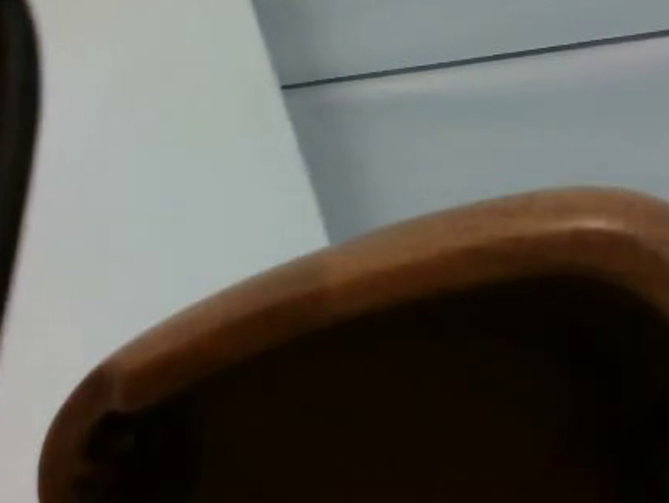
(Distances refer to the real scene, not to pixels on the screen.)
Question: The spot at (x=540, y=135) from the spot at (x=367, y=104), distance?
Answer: Roughly 4.2 inches.

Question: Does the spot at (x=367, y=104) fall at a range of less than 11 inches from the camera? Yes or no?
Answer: no

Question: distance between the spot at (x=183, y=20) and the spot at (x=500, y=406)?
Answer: Around 15.8 inches, point to point.

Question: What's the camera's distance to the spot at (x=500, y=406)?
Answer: It's about 4.7 inches away.

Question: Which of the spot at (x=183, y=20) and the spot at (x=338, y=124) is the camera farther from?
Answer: The spot at (x=338, y=124) is deeper.

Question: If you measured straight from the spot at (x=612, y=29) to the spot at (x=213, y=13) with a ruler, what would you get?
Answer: That's roughly 7.8 inches.

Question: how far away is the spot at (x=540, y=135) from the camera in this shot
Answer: I'd say 20.0 inches.

